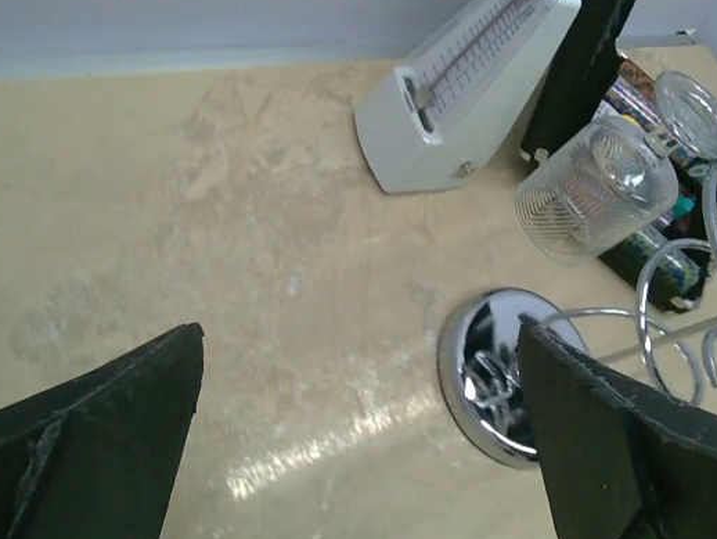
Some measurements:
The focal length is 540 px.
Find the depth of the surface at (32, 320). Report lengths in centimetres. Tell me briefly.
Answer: Measured from the camera, the surface at (32, 320) is 33.4 centimetres away.
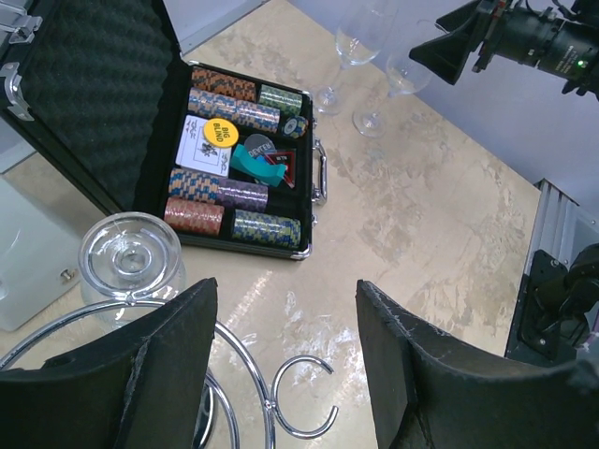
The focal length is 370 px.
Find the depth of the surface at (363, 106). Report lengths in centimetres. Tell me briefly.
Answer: Measured from the camera, the surface at (363, 106) is 70.1 centimetres away.
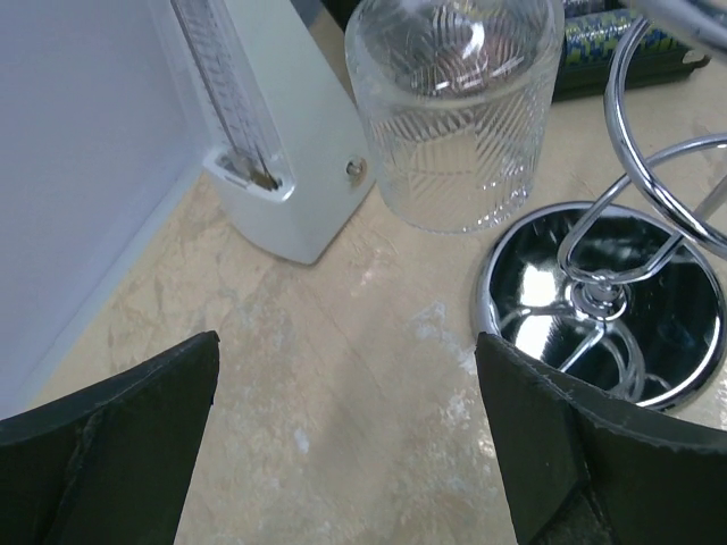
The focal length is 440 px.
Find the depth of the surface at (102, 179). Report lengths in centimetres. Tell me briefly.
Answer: Measured from the camera, the surface at (102, 179) is 36.0 centimetres away.
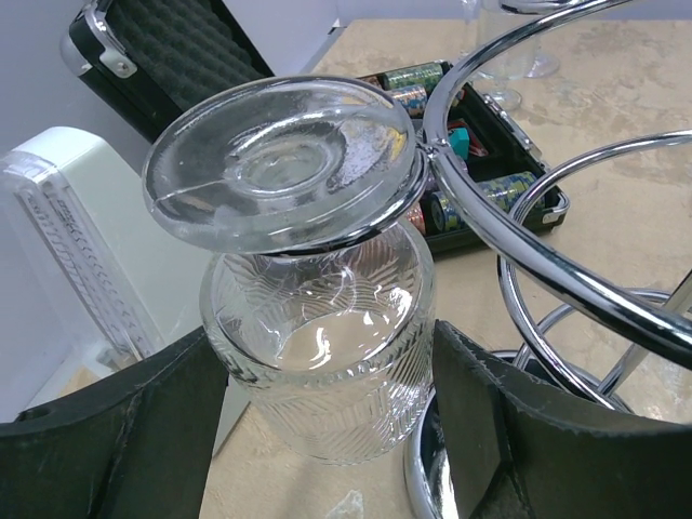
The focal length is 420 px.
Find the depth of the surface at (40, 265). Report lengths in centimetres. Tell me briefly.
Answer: Measured from the camera, the surface at (40, 265) is 20.5 centimetres away.
